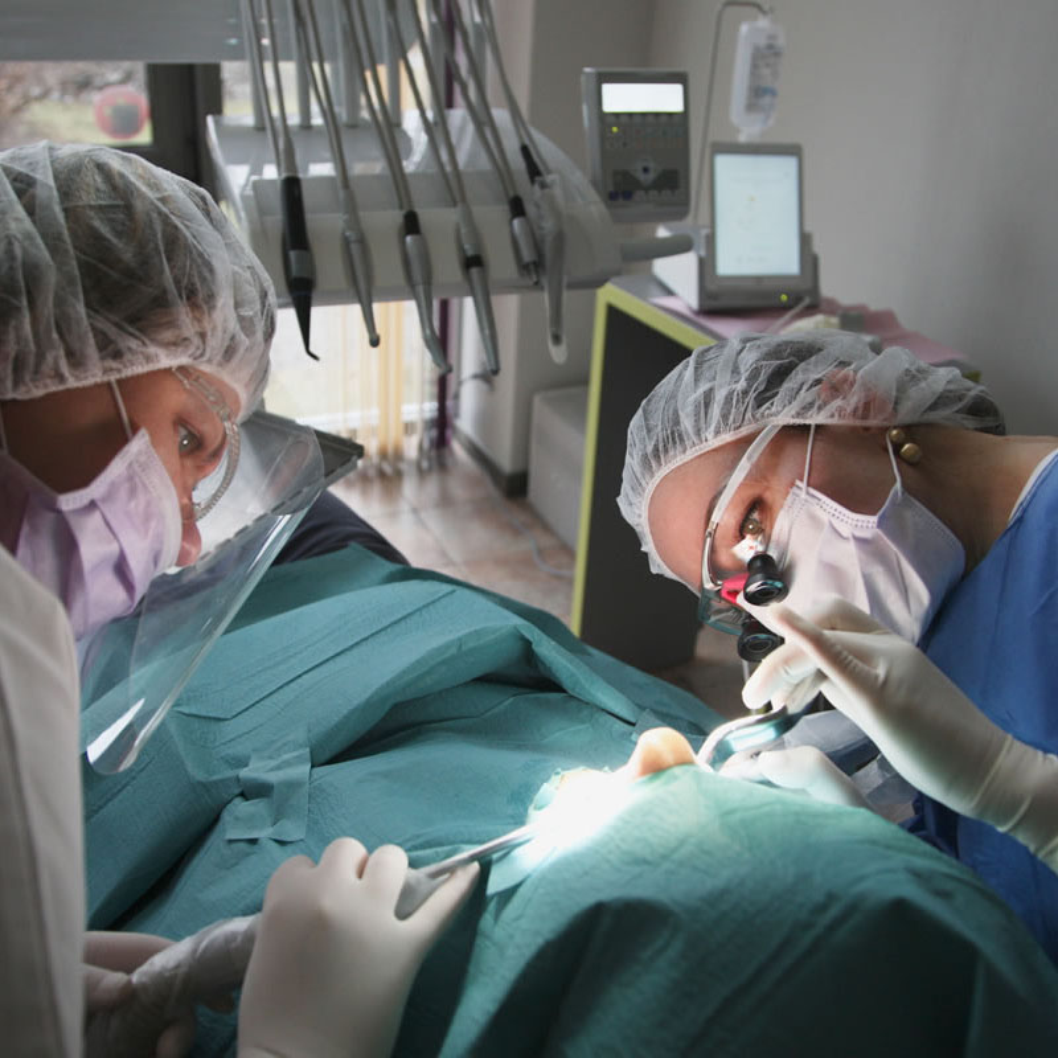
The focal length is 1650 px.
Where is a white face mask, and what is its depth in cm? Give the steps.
Location: (866, 556)
Edges: (776, 527), (956, 582)
Span in the image = sqrt((956 - 776)**2 + (582 - 527)**2) = 188 px
Physical span ~ 13.2 cm
Depth = focal length * physical span / span in the image = 1650 * 13.2 / 188 = 115.9 cm
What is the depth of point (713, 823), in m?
0.950
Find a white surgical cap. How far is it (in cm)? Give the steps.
Location: (784, 400)
Edges: (628, 437), (956, 368)
Span in the image = sqrt((956 - 628)**2 + (437 - 368)**2) = 335 px
Physical span ~ 24.0 cm
Depth = focal length * physical span / span in the image = 1650 * 24.0 / 335 = 118.2 cm
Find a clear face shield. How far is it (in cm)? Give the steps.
Location: (197, 587)
Edges: (89, 759), (298, 426)
Span in the image = sqrt((298 - 89)**2 + (759 - 426)**2) = 393 px
Physical span ~ 28.2 cm
Depth = focal length * physical span / span in the image = 1650 * 28.2 / 393 = 118.4 cm
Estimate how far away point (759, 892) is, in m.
0.909
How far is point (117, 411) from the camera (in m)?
1.021
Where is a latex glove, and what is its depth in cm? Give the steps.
Location: (796, 774)
Edges: (729, 757), (865, 798)
Span in the image = sqrt((865 - 729)**2 + (798 - 757)**2) = 142 px
Physical span ~ 9.6 cm
Depth = focal length * physical span / span in the image = 1650 * 9.6 / 142 = 111.5 cm
